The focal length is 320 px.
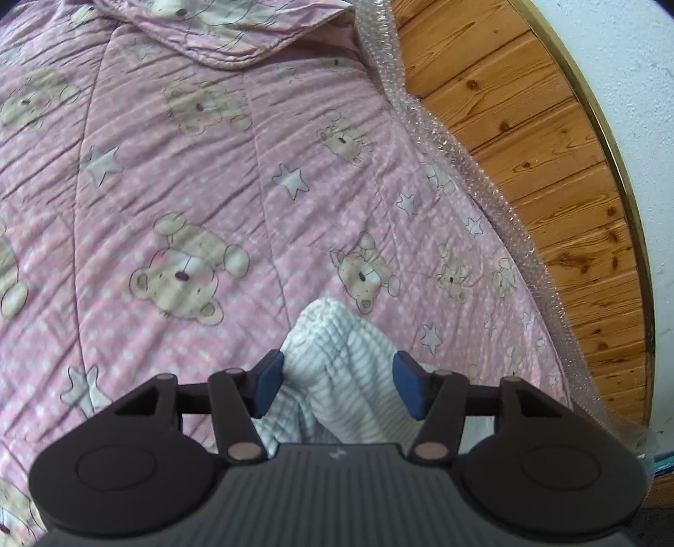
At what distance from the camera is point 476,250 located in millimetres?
367

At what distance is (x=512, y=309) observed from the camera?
1.325 ft

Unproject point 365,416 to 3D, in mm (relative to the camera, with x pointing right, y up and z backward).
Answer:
(14, -64, -151)

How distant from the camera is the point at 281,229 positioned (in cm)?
20.5

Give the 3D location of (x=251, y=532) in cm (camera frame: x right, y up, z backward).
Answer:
(-1.4, -3.9, -3.8)

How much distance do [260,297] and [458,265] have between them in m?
0.235

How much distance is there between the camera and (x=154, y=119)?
0.160m

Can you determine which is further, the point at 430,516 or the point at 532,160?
the point at 532,160

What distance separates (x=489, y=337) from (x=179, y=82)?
0.401 meters

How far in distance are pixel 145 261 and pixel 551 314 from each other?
21.60 inches

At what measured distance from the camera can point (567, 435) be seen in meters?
0.056

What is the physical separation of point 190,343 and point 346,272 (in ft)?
0.396

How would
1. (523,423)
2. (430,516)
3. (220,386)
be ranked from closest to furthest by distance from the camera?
(430,516), (523,423), (220,386)

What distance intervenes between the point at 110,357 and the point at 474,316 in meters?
0.337

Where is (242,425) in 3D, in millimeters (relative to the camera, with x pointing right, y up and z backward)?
(-23, -33, -70)

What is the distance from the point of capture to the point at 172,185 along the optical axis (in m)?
0.163

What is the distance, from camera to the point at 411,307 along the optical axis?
26.6cm

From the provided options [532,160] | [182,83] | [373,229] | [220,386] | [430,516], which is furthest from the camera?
[532,160]

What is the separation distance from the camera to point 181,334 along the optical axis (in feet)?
0.489

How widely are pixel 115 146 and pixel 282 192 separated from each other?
0.395 ft

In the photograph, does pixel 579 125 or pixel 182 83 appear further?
pixel 579 125

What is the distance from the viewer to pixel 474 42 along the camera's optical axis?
258 mm

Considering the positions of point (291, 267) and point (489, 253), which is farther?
point (489, 253)
